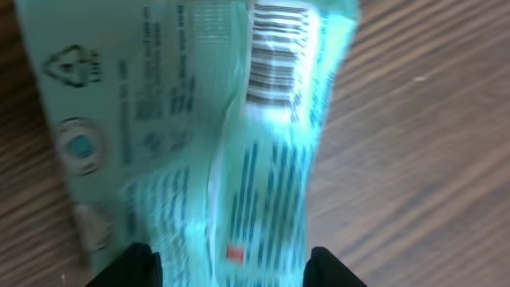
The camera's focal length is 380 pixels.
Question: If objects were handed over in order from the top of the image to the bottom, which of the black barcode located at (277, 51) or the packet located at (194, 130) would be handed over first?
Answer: The black barcode

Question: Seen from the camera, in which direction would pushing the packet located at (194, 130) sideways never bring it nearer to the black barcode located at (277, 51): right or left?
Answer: Left

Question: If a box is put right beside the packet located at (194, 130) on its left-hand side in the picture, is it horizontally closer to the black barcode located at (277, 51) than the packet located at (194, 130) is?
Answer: No

